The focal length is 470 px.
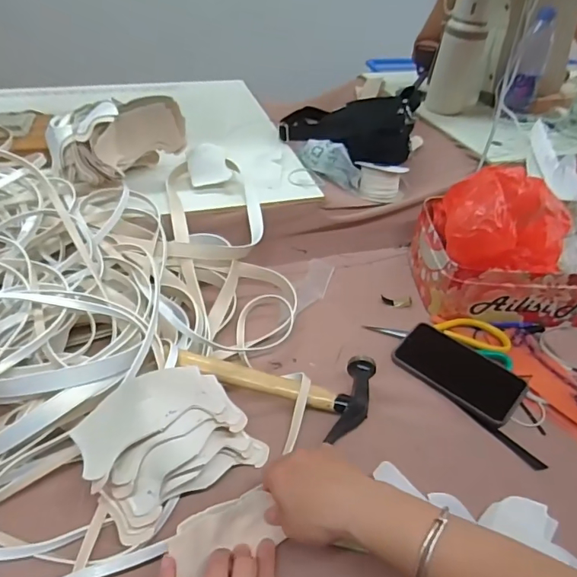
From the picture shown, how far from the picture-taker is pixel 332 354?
61.5 cm

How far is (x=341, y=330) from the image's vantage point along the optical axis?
2.132 feet

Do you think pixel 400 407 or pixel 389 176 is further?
pixel 389 176

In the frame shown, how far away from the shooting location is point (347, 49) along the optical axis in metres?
1.80

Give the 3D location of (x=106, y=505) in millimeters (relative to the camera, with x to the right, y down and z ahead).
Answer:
(-164, 196, 413)

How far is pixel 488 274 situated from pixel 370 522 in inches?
15.99

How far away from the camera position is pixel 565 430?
1.787 ft

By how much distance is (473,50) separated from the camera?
36.41 inches

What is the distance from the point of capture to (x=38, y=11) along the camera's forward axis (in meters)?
1.30

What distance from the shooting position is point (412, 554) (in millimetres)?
301

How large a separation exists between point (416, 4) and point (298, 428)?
1726mm

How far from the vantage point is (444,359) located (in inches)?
23.86

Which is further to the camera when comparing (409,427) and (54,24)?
(54,24)

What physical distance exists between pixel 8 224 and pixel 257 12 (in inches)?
55.95

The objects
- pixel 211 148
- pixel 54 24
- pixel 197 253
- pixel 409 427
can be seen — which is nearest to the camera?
pixel 409 427

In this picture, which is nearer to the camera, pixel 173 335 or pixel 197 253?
pixel 173 335

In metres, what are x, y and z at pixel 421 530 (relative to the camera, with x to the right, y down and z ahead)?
(0.088, 0.161, 0.305)

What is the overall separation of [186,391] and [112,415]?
6.7cm

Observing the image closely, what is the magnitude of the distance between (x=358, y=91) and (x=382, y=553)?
104.4 centimetres

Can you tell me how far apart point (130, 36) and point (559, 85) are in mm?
1217

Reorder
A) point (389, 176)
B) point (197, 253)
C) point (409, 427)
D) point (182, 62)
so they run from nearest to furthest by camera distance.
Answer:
1. point (409, 427)
2. point (197, 253)
3. point (389, 176)
4. point (182, 62)

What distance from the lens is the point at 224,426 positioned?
441 mm

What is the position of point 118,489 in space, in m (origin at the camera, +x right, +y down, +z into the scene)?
(-0.146, 0.173, 0.394)
